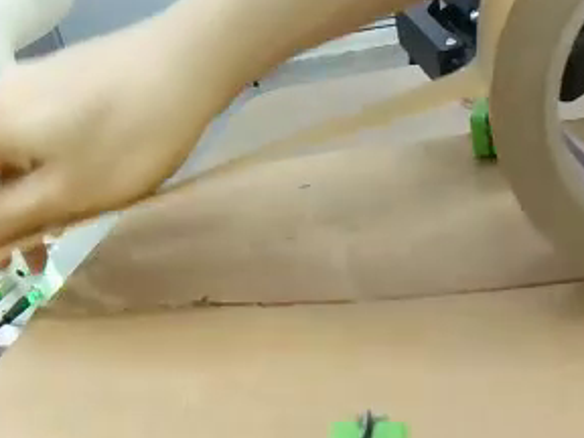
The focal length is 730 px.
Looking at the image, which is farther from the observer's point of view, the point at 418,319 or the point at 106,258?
the point at 106,258

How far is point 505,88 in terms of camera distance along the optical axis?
0.167 metres

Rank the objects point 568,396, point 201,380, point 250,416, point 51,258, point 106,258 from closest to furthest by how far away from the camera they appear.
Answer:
1. point 568,396
2. point 250,416
3. point 201,380
4. point 106,258
5. point 51,258

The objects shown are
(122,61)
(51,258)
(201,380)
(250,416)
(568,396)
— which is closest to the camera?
(568,396)

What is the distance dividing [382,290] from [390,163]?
0.101 meters

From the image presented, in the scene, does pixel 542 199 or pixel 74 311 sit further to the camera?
pixel 74 311

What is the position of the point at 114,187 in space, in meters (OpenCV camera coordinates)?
(-0.068, -0.012, 0.272)

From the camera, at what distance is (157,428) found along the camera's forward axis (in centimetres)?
20.2

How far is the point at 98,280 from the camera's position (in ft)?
0.956

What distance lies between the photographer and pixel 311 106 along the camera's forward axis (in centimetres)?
75.7

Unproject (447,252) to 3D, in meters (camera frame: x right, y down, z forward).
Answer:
(0.054, 0.011, 0.247)

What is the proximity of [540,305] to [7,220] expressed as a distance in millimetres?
202

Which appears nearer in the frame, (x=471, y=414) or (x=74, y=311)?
(x=471, y=414)

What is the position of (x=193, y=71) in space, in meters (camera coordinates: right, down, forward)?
(-0.036, -0.054, 0.263)

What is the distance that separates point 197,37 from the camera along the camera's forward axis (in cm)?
26.0

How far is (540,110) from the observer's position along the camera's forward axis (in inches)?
6.61

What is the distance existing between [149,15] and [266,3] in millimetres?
3844

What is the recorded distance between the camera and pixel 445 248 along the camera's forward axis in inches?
9.81

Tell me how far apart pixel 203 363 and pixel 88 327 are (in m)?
0.062

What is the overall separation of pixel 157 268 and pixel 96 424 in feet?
0.292

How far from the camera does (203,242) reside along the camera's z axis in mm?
300

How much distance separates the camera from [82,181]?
0.269 m
